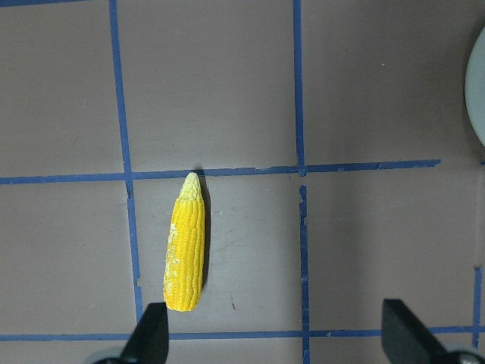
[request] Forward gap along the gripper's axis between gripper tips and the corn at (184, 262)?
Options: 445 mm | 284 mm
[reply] 284 mm
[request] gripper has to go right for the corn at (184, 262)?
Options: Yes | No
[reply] No
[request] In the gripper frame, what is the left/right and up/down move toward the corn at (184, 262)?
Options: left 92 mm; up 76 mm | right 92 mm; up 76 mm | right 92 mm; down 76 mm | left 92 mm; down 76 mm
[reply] left 92 mm; down 76 mm
